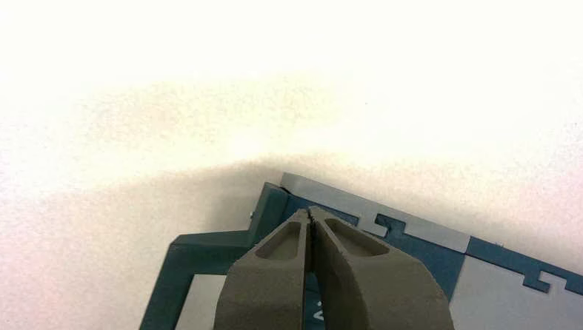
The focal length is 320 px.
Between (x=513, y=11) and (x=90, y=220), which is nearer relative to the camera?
(x=90, y=220)

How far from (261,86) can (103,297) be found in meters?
0.191

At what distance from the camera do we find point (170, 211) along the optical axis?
232 millimetres

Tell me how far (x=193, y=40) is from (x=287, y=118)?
0.293 ft

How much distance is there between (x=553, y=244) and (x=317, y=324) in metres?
0.239

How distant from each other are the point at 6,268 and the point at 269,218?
20.2 cm

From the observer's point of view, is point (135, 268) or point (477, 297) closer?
point (477, 297)

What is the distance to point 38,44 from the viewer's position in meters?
0.220

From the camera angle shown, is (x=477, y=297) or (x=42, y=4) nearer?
(x=477, y=297)

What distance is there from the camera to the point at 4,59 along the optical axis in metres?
0.217

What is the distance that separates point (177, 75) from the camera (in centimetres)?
23.2

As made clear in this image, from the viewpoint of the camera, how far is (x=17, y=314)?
219mm

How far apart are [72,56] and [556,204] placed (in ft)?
1.306

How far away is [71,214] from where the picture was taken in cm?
22.3

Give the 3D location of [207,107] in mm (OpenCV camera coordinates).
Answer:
(-62, -42, 235)

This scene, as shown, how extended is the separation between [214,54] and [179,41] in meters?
0.026

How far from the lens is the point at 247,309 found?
0.226 ft

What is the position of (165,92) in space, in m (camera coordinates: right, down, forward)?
(-0.091, -0.053, 0.231)

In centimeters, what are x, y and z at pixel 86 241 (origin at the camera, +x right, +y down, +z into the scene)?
(-14.6, 5.5, 22.5)

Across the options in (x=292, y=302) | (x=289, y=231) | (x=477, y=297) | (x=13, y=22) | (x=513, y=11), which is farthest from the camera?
(x=513, y=11)

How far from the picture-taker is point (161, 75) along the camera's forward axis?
231 mm

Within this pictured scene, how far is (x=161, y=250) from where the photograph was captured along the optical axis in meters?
0.232

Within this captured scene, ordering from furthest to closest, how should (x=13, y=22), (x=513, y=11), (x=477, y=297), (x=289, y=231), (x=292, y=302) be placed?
(x=513, y=11) → (x=13, y=22) → (x=477, y=297) → (x=289, y=231) → (x=292, y=302)
